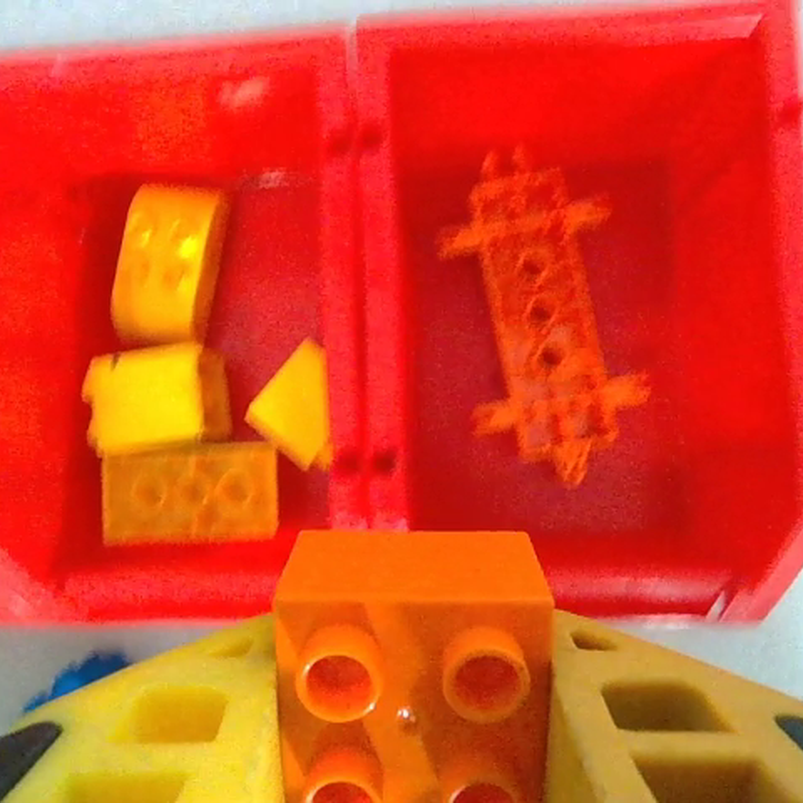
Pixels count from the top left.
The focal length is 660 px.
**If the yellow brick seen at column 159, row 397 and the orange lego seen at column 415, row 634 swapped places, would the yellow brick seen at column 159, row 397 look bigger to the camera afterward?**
yes

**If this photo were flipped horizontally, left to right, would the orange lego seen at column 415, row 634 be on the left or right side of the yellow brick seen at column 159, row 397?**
left

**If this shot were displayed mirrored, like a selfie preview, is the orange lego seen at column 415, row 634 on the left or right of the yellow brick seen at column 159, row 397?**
left

